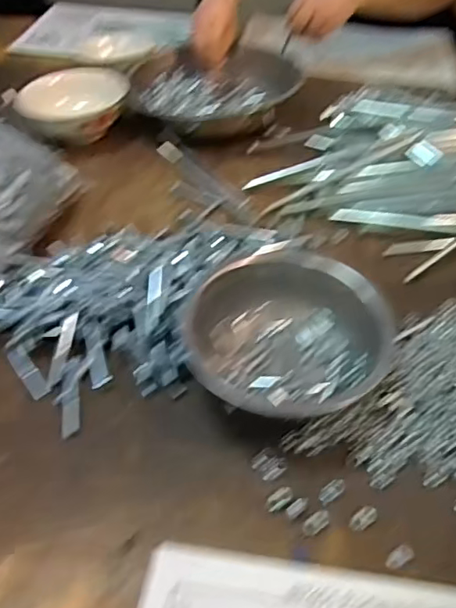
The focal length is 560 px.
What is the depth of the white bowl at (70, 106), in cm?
79.3
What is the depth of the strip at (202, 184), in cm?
72.8
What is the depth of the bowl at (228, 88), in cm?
83.5
